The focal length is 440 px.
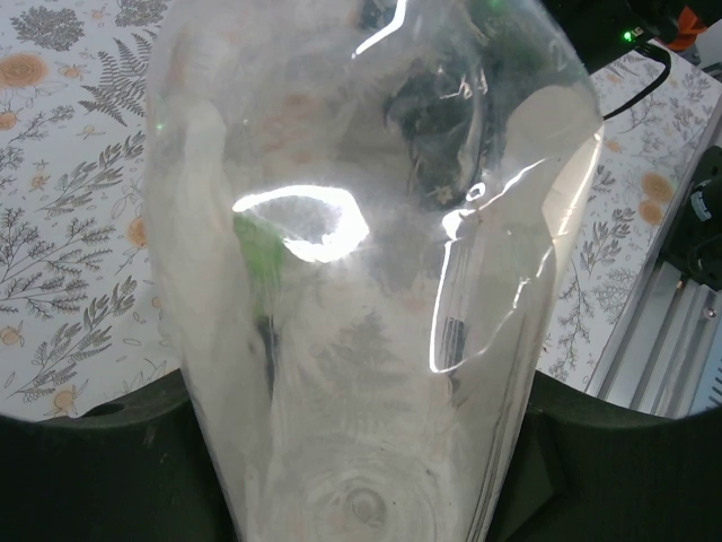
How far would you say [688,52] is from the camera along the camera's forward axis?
0.662m

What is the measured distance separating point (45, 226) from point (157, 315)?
0.118 m

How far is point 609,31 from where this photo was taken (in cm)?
23.6

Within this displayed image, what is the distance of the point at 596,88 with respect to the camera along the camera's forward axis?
0.549 m

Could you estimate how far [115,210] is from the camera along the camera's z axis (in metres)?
0.364

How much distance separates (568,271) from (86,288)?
0.422 m

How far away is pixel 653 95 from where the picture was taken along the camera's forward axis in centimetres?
56.5

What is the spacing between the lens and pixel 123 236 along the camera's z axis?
357 millimetres

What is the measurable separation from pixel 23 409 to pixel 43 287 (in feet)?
0.291

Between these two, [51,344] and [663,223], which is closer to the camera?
[51,344]

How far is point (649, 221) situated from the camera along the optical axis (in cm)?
47.5

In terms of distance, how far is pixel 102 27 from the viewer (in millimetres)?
438

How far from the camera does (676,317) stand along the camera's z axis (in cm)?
43.2

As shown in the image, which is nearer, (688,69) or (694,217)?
(694,217)

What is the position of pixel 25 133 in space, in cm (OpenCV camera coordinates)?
(-28.5, -11.9, 37.6)

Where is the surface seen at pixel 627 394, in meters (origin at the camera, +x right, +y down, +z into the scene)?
(0.240, 0.109, 0.388)

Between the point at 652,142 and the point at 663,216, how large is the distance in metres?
0.106

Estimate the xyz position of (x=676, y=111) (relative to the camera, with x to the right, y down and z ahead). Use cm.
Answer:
(41.0, -20.6, 56.1)

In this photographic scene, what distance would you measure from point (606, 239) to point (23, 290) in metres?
0.524

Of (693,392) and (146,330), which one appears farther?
(693,392)

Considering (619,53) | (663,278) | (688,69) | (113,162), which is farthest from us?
(688,69)

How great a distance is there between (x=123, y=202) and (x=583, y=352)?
42.2cm

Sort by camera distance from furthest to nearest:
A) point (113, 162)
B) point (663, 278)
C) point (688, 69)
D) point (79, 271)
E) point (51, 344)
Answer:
point (688, 69)
point (663, 278)
point (113, 162)
point (79, 271)
point (51, 344)
